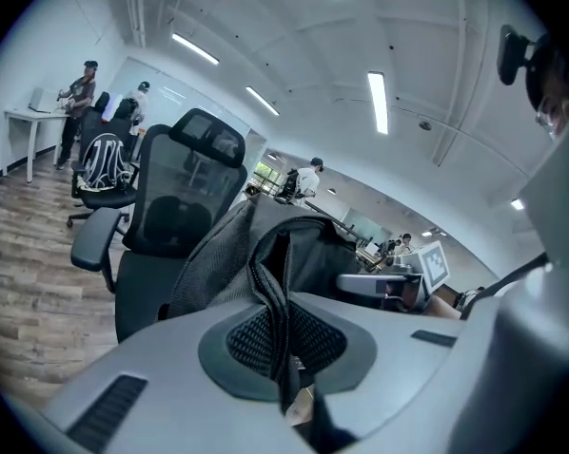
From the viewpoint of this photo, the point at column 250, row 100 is 362.4 centimetres away.
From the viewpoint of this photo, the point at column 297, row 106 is 362.2 centimetres away.
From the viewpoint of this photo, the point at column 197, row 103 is 282.8 centimetres away.
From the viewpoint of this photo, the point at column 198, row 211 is 65.4 centimetres away.
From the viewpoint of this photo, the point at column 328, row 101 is 280.5 centimetres away.
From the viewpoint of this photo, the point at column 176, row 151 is 48.5 centimetres away.
